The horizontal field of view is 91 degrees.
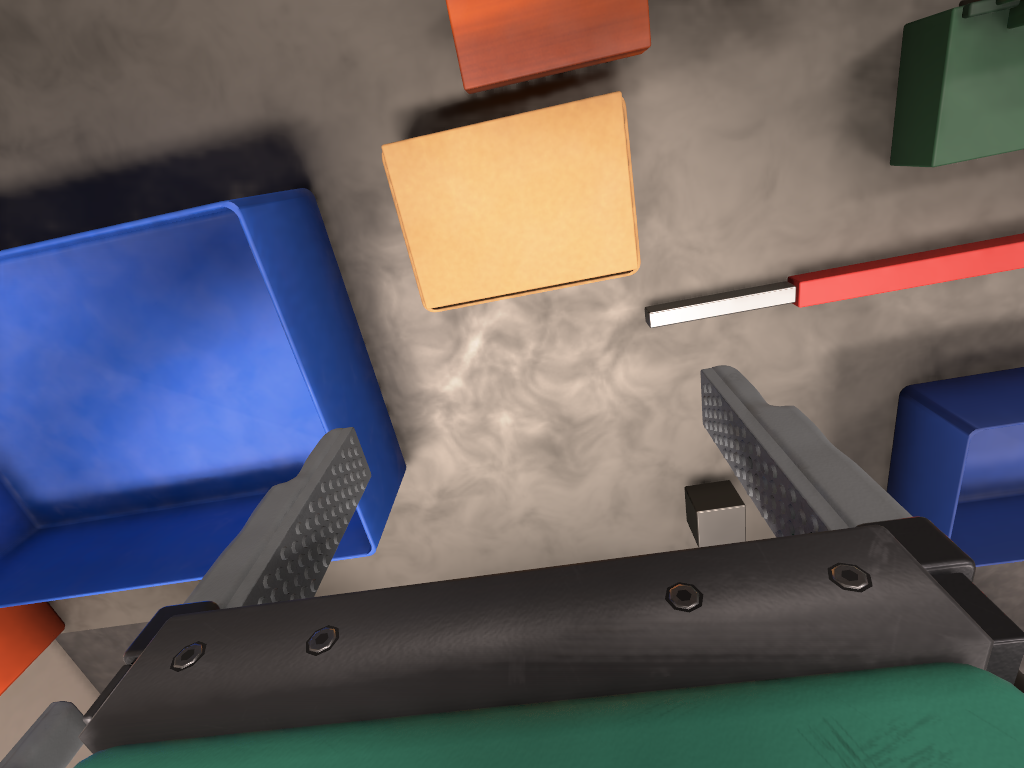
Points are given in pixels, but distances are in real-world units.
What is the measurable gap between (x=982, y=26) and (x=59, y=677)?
9.618ft

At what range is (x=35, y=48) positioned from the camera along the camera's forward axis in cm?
40.0

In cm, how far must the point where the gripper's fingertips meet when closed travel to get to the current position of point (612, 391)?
36.3

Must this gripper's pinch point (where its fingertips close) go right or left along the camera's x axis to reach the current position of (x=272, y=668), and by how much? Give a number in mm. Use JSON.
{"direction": "left", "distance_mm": 37}

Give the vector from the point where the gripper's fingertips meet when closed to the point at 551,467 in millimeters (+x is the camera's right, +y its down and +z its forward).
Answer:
(39, 78, 390)

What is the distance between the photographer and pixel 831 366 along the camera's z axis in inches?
19.57

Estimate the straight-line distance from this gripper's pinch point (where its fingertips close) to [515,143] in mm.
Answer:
271

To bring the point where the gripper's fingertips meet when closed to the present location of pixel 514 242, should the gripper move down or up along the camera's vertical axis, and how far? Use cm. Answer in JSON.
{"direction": "up", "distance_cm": 12.3}

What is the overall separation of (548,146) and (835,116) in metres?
0.24

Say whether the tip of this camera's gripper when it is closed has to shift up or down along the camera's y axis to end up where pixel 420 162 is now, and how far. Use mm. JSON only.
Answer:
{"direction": "up", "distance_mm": 175}

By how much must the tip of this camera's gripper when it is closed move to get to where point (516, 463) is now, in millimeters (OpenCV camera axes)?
(0, 74, 389)

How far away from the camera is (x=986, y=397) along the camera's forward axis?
45.7cm

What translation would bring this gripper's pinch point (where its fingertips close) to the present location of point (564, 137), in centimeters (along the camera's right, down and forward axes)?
(3.3, -18.9, 19.5)

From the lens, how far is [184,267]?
1.530 ft

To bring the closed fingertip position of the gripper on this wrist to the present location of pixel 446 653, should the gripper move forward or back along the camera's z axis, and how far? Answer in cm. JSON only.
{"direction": "back", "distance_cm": 9.9}

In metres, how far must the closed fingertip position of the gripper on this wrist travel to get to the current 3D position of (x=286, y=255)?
0.29

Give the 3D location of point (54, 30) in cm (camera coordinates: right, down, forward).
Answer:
(-35.7, -27.6, 39.4)

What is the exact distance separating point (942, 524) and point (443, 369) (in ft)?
1.63

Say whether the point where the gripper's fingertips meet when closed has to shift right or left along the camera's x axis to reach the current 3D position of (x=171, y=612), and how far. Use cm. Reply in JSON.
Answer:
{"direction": "left", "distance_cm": 7.0}

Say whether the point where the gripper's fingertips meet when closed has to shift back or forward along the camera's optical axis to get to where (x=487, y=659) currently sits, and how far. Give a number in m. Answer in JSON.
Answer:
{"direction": "back", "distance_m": 0.100}
